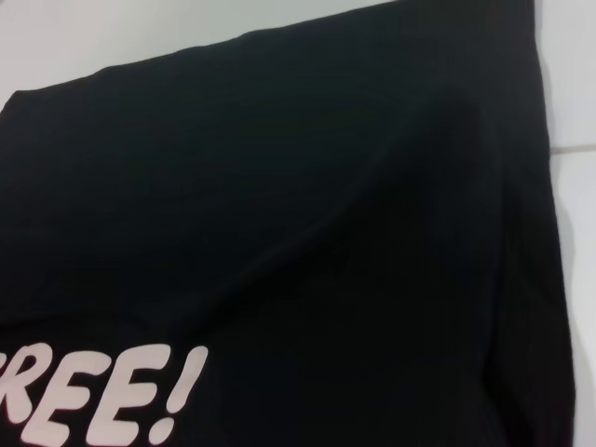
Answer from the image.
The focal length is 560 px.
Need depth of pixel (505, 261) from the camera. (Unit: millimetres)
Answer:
270 millimetres
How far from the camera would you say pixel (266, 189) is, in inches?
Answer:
14.4 inches
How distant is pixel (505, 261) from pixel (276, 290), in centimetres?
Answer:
11.6 centimetres
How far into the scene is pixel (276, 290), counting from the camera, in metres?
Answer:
0.302 metres
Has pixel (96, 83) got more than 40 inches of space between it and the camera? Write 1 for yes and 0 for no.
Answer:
0
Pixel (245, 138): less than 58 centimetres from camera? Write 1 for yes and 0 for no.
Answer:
1
